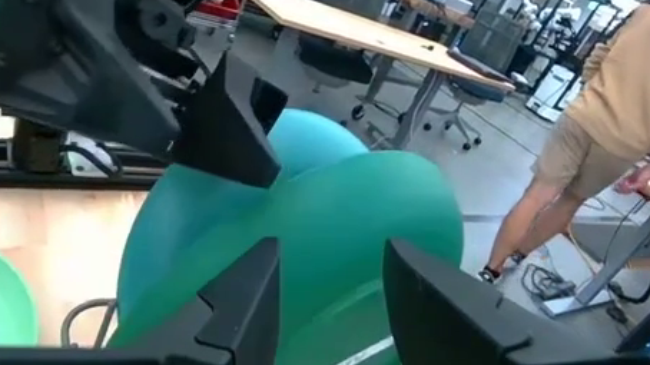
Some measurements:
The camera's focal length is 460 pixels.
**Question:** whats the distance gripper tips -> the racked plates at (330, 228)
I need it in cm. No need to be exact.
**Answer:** 7

